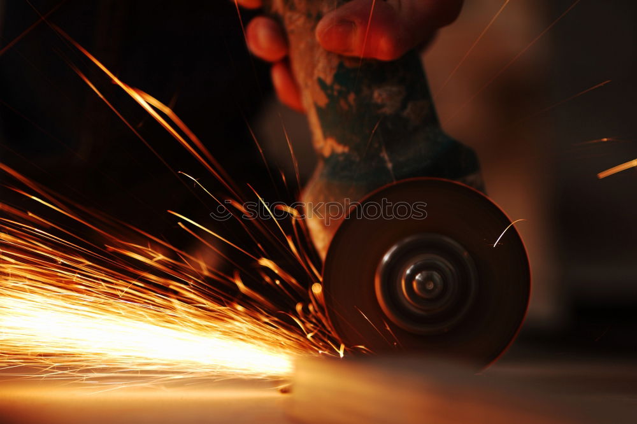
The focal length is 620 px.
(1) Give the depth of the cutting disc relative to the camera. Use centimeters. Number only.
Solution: 36.4
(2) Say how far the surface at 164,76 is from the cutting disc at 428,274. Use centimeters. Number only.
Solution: 25.5
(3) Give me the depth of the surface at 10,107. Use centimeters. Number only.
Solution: 48.5
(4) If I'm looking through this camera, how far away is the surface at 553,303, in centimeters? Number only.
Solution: 49.2
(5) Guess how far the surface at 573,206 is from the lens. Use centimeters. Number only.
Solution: 49.6
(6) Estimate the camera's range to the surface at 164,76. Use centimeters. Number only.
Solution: 47.3
